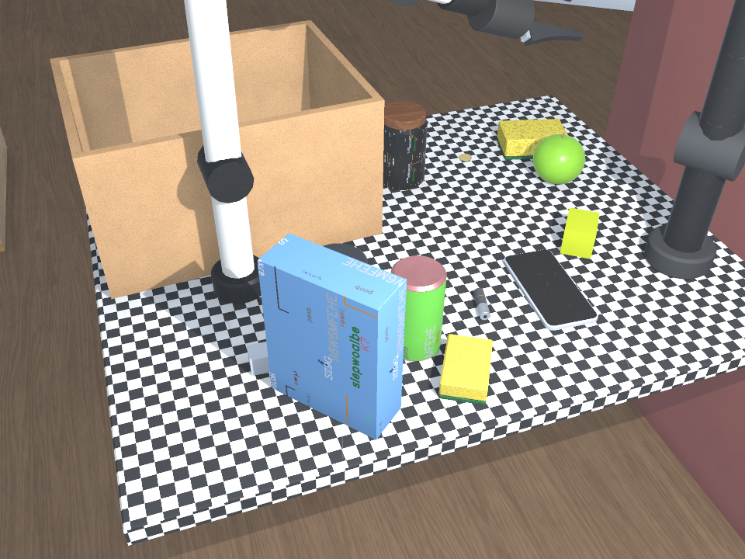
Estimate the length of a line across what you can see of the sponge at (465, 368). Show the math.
Physical size ≈ 5.5 cm
Edge pixels: (443, 365), (489, 372)
Size in pixels = √((489 − 443)² + (372 − 365)²) = 47 px
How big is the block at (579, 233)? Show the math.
Physical size ≈ 6.8 cm
Edge pixels: (575, 255), (584, 210)
Size in pixels = √((584 − 575)² + (255 − 210)²) = 46 px
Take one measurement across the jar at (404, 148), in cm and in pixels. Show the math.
Physical size ≈ 13.9 cm
Edge pixels: (404, 190), (406, 101)
Size in pixels = √((406 − 404)² + (190 − 101)²) = 89 px
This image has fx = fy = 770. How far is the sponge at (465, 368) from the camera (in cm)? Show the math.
Distance from the camera = focal length × physical size ÷ size in pixels = 770 × 5.5 ÷ 47 = 90.1 cm
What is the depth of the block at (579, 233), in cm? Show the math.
Distance from the camera = focal length × physical size ÷ size in pixels = 770 × 6.8 ÷ 46 = 113.8 cm
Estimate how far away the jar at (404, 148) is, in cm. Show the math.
Distance from the camera = focal length × physical size ÷ size in pixels = 770 × 13.9 ÷ 89 = 120.3 cm
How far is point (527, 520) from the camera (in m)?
1.535
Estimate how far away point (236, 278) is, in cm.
103.2
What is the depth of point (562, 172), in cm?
123.3
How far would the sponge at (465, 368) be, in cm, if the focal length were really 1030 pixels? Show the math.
Distance from the camera = focal length × physical size ÷ size in pixels = 1030 × 5.5 ÷ 47 = 120.5 cm
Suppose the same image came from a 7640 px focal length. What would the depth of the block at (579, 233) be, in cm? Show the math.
Distance from the camera = focal length × physical size ÷ size in pixels = 7640 × 6.8 ÷ 46 = 1129.4 cm
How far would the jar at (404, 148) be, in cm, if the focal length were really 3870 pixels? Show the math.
Distance from the camera = focal length × physical size ÷ size in pixels = 3870 × 13.9 ÷ 89 = 604.4 cm
